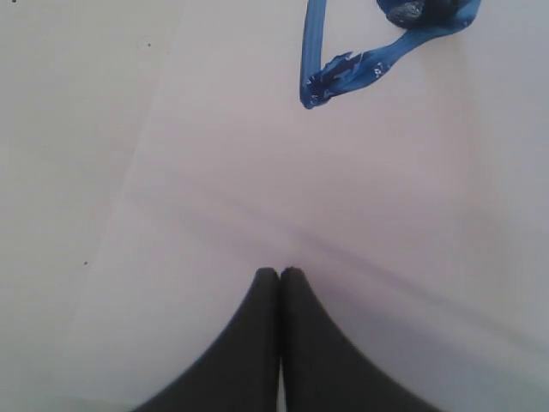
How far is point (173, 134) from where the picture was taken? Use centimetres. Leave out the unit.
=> 17
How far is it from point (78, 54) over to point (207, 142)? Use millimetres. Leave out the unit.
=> 85
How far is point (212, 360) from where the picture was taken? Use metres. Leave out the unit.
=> 0.07
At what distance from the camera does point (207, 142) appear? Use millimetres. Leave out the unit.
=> 170
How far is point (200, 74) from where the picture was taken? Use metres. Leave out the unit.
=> 0.19
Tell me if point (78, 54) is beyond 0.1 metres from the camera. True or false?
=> true
